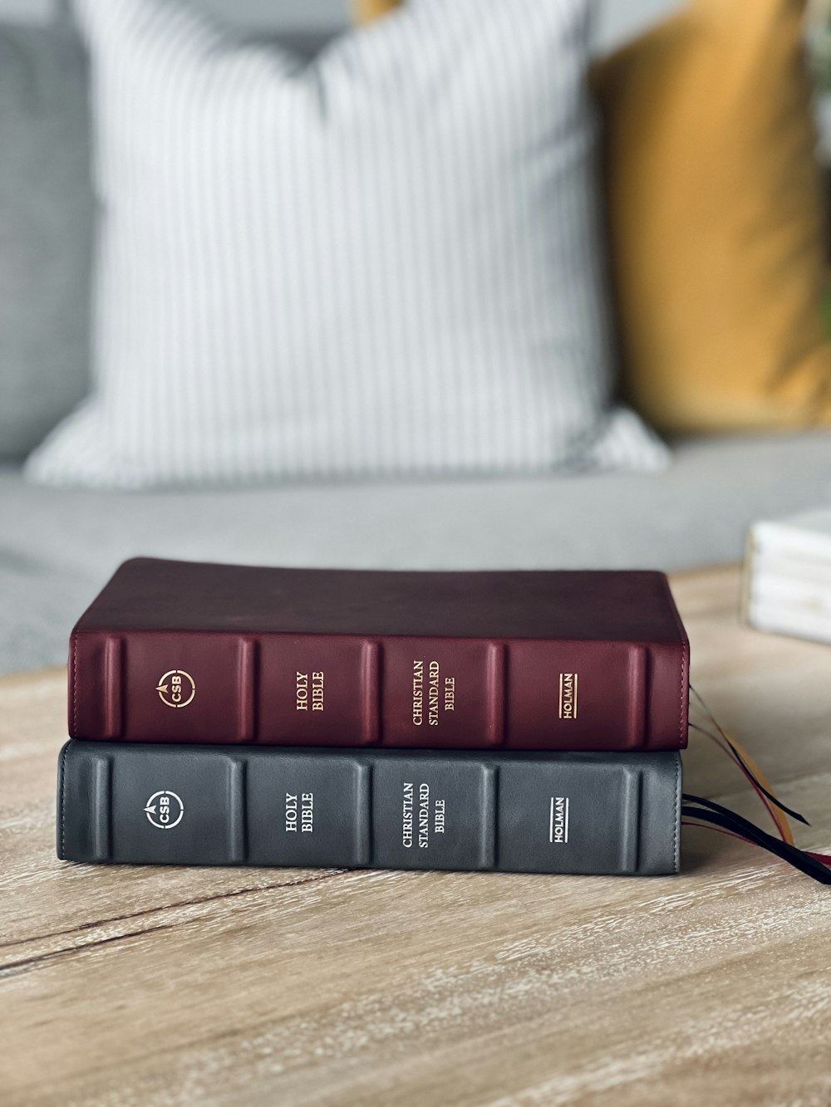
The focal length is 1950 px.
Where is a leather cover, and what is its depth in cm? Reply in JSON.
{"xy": [368, 808], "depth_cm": 74.3}
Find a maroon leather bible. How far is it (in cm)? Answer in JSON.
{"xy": [379, 660], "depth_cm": 73.8}
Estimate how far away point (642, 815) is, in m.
0.740
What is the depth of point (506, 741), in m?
0.745
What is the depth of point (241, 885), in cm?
74.1
